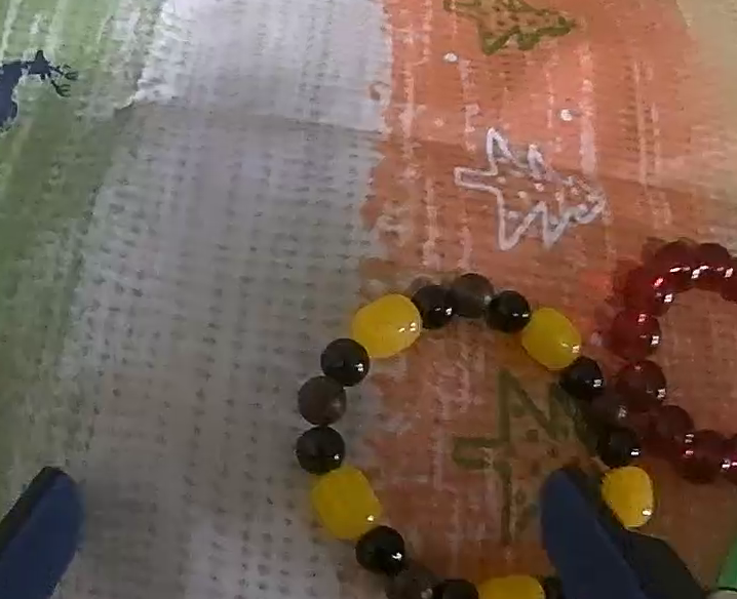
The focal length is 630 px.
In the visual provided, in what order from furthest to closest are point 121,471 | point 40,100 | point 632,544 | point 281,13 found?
point 281,13 > point 40,100 > point 121,471 > point 632,544

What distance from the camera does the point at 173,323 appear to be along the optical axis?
0.429 ft

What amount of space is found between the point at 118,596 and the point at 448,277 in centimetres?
10.0

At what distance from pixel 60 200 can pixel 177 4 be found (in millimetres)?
70

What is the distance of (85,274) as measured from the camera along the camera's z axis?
131 mm

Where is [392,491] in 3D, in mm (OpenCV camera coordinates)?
(5, 40, 127)

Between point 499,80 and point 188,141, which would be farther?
point 499,80

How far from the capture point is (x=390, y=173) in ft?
0.508

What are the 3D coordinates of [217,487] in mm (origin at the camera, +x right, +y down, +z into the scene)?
(-30, 38, 120)

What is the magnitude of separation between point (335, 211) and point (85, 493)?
0.085m

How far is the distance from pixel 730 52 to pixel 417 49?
0.428ft

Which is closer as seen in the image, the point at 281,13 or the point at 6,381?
the point at 6,381

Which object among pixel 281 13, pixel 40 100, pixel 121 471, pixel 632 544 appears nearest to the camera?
pixel 632 544

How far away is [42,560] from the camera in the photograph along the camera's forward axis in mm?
86

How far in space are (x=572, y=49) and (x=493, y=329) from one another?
102mm

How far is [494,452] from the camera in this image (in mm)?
134

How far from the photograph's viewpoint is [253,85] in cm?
15.7

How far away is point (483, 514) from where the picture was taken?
0.128 metres

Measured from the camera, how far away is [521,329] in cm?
14.2

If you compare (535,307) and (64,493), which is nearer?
(64,493)

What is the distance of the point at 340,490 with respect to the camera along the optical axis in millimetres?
118

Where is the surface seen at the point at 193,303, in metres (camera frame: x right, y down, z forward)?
(-0.038, 0.001, 0.133)
